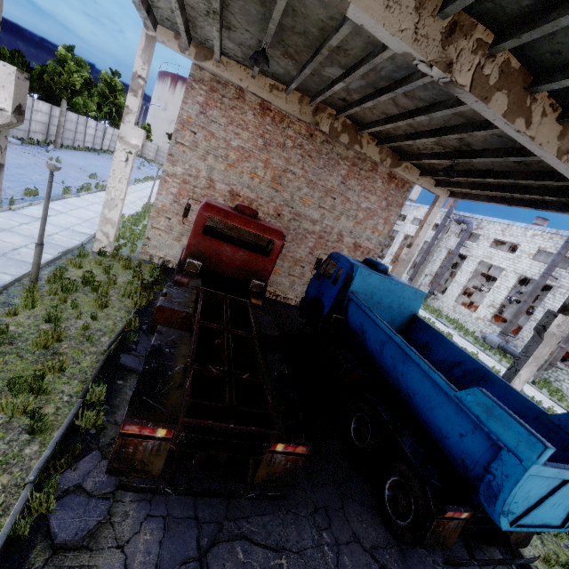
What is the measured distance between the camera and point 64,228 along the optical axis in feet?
39.1

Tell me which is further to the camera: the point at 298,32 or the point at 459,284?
the point at 459,284

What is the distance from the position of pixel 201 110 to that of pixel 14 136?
24.7 m

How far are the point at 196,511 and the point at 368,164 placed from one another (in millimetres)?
13281

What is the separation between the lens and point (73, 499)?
3.88 m

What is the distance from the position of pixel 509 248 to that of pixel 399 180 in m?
40.9

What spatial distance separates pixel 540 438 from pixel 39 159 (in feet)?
99.4

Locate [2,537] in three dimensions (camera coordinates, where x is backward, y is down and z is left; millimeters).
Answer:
(-3209, 2853, 3184)

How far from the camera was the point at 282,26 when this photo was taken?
22.1ft

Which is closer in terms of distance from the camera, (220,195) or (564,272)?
(220,195)

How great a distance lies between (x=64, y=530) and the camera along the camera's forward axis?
3.49 metres

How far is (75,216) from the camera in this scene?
44.7 feet

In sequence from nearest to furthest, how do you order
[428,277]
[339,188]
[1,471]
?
[1,471] → [339,188] → [428,277]

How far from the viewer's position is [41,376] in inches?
205

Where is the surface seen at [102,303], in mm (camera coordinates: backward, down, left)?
(-7805, 524, 4988)

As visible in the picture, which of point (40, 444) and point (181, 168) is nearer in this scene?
point (40, 444)

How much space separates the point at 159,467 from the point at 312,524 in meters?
2.88

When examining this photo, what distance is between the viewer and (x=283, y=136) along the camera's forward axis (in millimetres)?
11648

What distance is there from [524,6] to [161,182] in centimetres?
1109

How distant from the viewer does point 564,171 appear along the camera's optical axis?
616 cm

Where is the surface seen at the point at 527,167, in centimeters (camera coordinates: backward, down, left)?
(-812, -334, -694)

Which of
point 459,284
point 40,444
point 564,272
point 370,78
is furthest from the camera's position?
point 459,284

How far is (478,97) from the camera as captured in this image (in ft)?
16.4
